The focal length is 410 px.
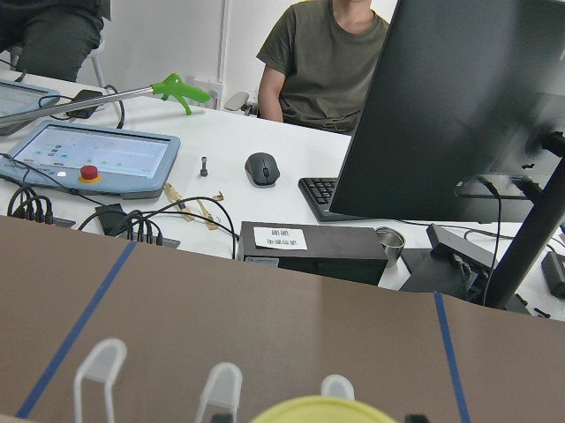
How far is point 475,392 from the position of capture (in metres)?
0.427

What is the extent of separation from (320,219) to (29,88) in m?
0.783

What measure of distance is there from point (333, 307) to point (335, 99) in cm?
106.1

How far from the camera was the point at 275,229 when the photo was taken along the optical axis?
2.136ft

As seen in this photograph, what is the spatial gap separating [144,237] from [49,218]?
0.471ft

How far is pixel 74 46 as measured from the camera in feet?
4.381

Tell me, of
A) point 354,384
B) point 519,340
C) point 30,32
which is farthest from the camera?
point 30,32

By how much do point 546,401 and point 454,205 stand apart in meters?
0.278

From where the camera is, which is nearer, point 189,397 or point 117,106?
point 189,397

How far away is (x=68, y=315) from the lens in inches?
16.63

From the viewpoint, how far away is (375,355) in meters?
0.445

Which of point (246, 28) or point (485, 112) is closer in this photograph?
point (485, 112)

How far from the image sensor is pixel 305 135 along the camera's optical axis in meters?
1.104

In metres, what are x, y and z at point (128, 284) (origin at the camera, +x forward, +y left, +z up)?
(0.468, 0.178, -0.085)

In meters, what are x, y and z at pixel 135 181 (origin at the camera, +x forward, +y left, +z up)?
(0.754, 0.273, 0.052)

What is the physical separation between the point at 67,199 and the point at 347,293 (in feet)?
1.721

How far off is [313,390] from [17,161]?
67.2 cm

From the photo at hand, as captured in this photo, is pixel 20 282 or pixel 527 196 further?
pixel 527 196

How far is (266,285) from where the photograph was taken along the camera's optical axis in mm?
501

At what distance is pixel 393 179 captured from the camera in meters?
0.563

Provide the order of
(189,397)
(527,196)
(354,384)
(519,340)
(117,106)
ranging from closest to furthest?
1. (189,397)
2. (354,384)
3. (519,340)
4. (527,196)
5. (117,106)

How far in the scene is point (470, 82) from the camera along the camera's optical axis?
18.89 inches

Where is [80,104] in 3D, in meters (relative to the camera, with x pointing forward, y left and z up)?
(0.904, 0.449, 0.235)
